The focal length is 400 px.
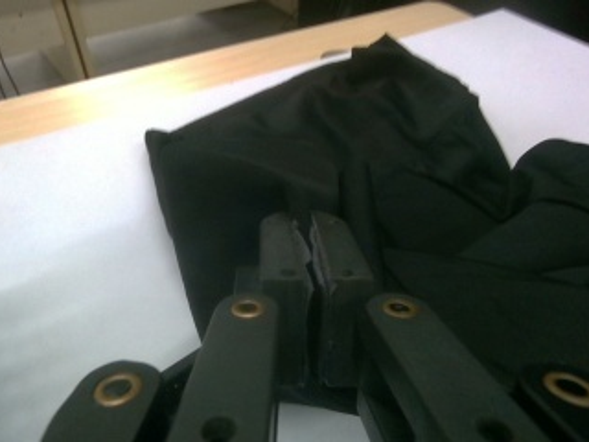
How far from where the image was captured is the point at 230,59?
1.405ft

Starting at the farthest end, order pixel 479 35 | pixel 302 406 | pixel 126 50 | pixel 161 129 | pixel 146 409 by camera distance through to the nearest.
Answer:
pixel 126 50
pixel 479 35
pixel 161 129
pixel 302 406
pixel 146 409

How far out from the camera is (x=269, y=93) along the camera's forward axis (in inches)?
13.26

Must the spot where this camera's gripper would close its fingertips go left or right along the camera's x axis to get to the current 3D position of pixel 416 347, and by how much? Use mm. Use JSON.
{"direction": "right", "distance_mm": 19}

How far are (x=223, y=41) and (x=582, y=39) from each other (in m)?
1.518

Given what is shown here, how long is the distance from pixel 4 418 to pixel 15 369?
0.072ft

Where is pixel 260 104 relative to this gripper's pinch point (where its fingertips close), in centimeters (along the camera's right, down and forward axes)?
(-2.8, -10.3, 21.1)

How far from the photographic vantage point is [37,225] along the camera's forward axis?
0.231m

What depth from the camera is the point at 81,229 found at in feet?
0.766

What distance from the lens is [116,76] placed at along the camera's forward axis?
383mm

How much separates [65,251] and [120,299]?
0.162 feet

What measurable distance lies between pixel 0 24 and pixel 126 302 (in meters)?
1.287

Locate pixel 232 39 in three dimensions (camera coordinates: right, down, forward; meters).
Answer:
(-0.284, -0.828, 1.801)

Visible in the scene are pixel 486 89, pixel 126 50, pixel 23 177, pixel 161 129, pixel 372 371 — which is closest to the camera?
pixel 372 371

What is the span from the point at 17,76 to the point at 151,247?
1625 millimetres

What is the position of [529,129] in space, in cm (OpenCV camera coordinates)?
(19.9, -7.8, 35.7)

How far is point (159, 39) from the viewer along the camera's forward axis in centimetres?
173.8

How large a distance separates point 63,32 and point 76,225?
127.1 cm

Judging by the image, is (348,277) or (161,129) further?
(161,129)

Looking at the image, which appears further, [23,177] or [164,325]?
[23,177]

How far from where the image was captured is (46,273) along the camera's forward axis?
211 millimetres

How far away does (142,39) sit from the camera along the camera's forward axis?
67.84 inches

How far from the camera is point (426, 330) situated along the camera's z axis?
67 millimetres

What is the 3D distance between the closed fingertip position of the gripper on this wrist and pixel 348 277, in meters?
0.036

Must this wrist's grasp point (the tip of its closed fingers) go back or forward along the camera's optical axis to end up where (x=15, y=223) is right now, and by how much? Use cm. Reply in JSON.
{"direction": "forward", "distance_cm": 11.6}

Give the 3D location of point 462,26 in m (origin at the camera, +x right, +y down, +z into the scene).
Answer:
(0.201, -0.234, 0.496)

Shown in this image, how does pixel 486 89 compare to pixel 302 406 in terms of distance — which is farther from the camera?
pixel 486 89
